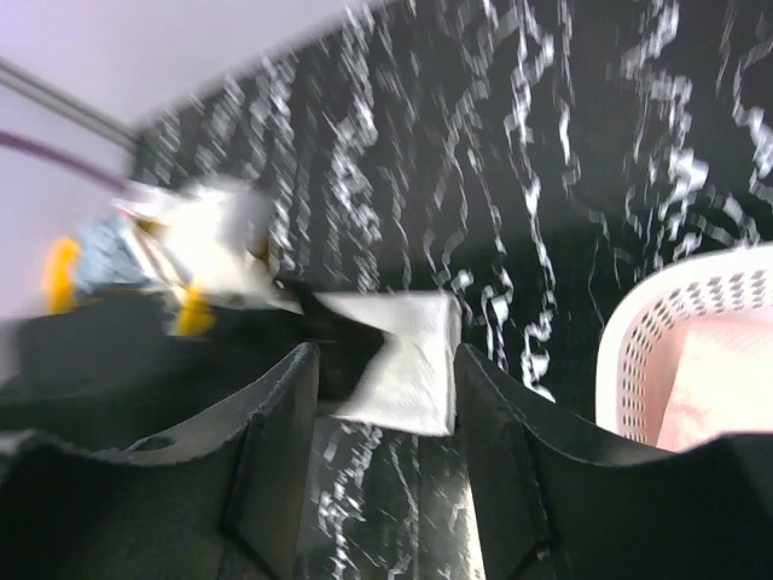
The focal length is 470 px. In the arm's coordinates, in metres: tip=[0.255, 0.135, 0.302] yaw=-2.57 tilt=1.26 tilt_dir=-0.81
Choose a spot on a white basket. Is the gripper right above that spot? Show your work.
White basket: pixel (728, 283)
Where the gripper would land: (575, 418)
Gap right in the picture ≈ 0.117 m
Gap up in the picture ≈ 0.073 m
Picture right, in the arm's axes = (cos(yaw), sin(yaw)) = (cos(-2.57), sin(-2.57)) = (-0.841, -0.541)
Picture up, in the arm's axes = (-sin(yaw), cos(yaw)) = (0.541, -0.841)
Move = gap right × picture right + gap up × picture up = 0.117 × (-0.841, -0.541) + 0.073 × (0.541, -0.841) = (-0.059, -0.125) m
Goal = tip + move = (0.255, 0.135) + (-0.059, -0.125) = (0.196, 0.010) m
Length of the move = √((-0.059)² + (-0.125)²) = 0.138 m
Lined up (within 0.02 m)? 0.138 ≥ 0.02, so no
